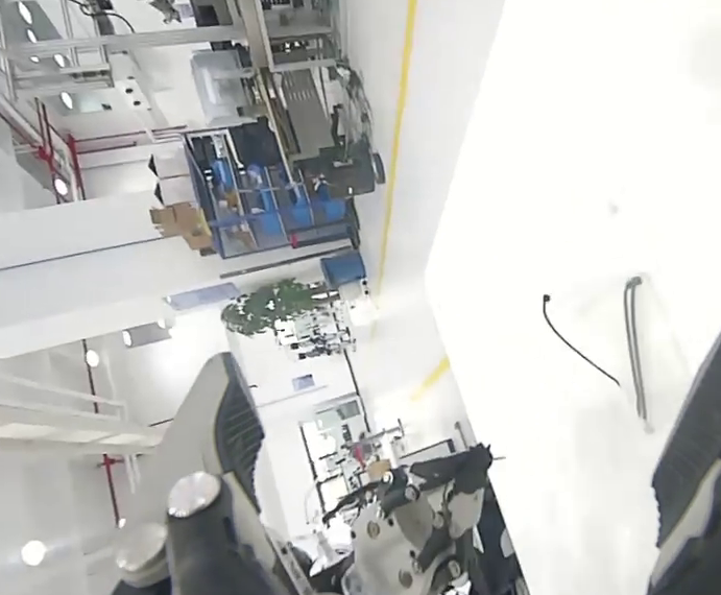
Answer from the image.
i need the depth for the surface at <107, 165>
In inches, please. It's about 247.2 inches away.
does the surface at <506, 410> exceed 40 inches in distance from the camera no
How far from the camera would you say the surface at <503, 258> is? In inches, please. That's 17.7 inches.
What's the distance from my viewpoint to the surface at <57, 549>? In inches, please. Close to 208.1 inches.
Estimate how far from the lens the surface at <214, 545> is. In inches, please. The depth is 3.1 inches.
Let me know the depth of the surface at <83, 250>. In inches, please. I'd estimate 218.5 inches.
The surface at <686, 23>: less than 3 inches from camera? no
How far are the surface at <214, 545> and the surface at <57, 549> from each other? In inches, please. About 253.7 inches apart.
